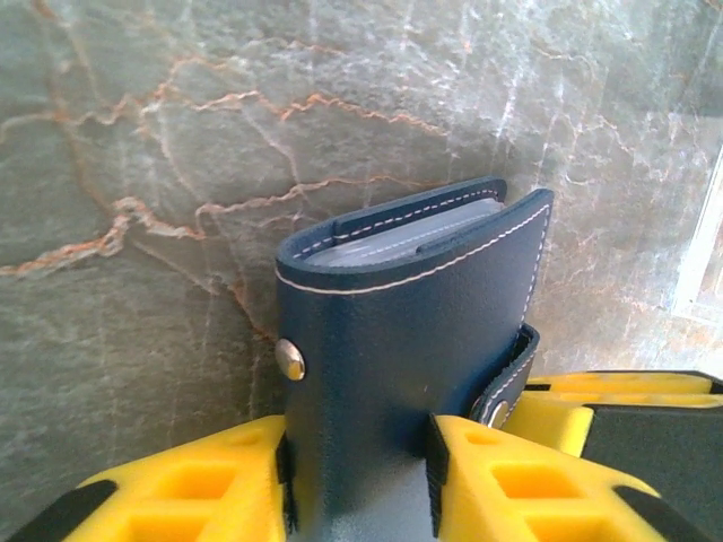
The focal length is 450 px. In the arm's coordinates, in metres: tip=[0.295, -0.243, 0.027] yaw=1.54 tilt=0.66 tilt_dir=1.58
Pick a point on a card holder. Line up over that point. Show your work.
Card holder: pixel (407, 340)
Spot straight below the gripper: (361, 436)
Offset right in the picture: about 0.001 m
Offset up in the picture: about 0.029 m
Picture right, in the arm's axes = (cos(yaw), sin(yaw)) = (cos(1.54), sin(1.54)) = (0.031, 1.000)
Picture up, in the arm's axes = (-sin(yaw), cos(yaw)) = (-1.000, 0.031)
Move = offset right * picture right + offset up * picture up = 0.001 * (0.031, 1.000) + 0.029 * (-1.000, 0.031) = (-0.029, 0.002) m
Goal = tip + move = (0.295, -0.243) + (-0.029, 0.002) = (0.266, -0.241) m
Distance to move = sqrt((-0.029)^2 + 0.002^2) = 0.029 m
Lined up to begin with (within 0.02 m)? 0.029 >= 0.02, so no
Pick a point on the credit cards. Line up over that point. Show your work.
Credit cards: pixel (412, 232)
Spot straight below the gripper: (361, 436)
Offset right in the picture: about 0.018 m
Offset up in the picture: about 0.041 m
Picture right, in the arm's axes = (cos(yaw), sin(yaw)) = (cos(1.54), sin(1.54)) = (0.031, 1.000)
Picture up, in the arm's axes = (-sin(yaw), cos(yaw)) = (-1.000, 0.031)
Move = offset right * picture right + offset up * picture up = 0.018 * (0.031, 1.000) + 0.041 * (-1.000, 0.031) = (-0.040, 0.019) m
Goal = tip + move = (0.295, -0.243) + (-0.040, 0.019) = (0.255, -0.224) m
Distance to move = sqrt((-0.040)^2 + 0.019^2) = 0.044 m
Lined up to begin with (within 0.02 m)? 0.044 >= 0.02, so no
